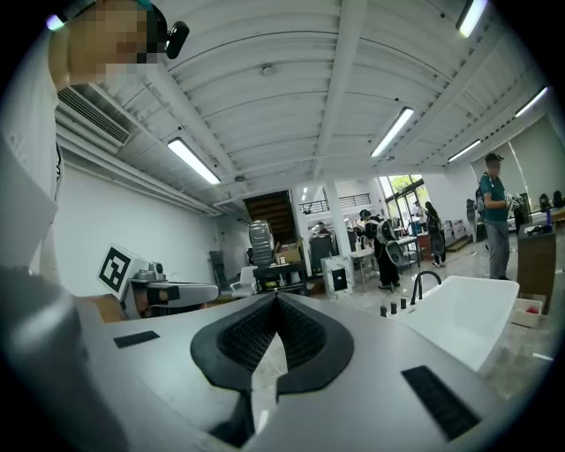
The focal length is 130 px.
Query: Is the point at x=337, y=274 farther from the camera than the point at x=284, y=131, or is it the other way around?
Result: the point at x=337, y=274
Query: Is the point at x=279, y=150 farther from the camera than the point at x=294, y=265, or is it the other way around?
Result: the point at x=294, y=265
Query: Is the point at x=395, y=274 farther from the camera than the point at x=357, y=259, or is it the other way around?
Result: the point at x=357, y=259
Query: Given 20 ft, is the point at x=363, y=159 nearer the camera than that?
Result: yep
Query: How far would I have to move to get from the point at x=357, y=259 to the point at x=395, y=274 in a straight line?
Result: approx. 3.0 ft
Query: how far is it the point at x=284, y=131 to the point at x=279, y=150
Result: approx. 1.5 ft
